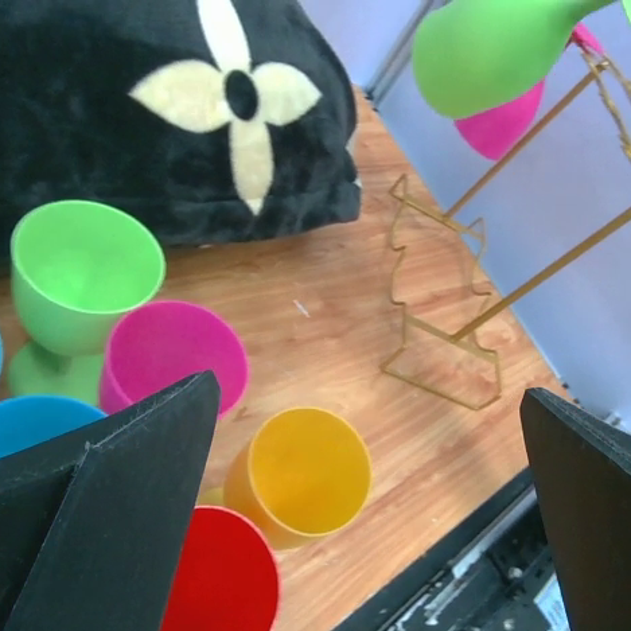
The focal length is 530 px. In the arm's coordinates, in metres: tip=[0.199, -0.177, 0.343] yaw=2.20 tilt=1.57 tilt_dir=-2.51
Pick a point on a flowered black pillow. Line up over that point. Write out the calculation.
Flowered black pillow: pixel (193, 115)
Spot straight below the gripper: (126, 604)
Offset right in the image ≈ -0.081 m (as if seen from straight overhead; perspective puts the point's pixel right of the landing spot)
Offset up in the image ≈ 0.284 m
Image right, in the arm's axes = (cos(yaw), sin(yaw)) = (cos(2.20), sin(2.20)) = (-0.589, 0.808)
Image up, in the arm's axes = (-sin(yaw), cos(yaw)) = (-0.808, -0.589)
Move = offset right · image right + offset up · image up = -0.081 · (-0.589, 0.808) + 0.284 · (-0.808, -0.589) = (-0.182, -0.233) m
New position = tip + move = (0.199, -0.177) + (-0.182, -0.233) = (0.017, -0.410) m
Length of the move = √((-0.182)² + (-0.233)²) = 0.296 m
Lined up before moving (within 0.02 m)? 0.296 ≥ 0.02, so no
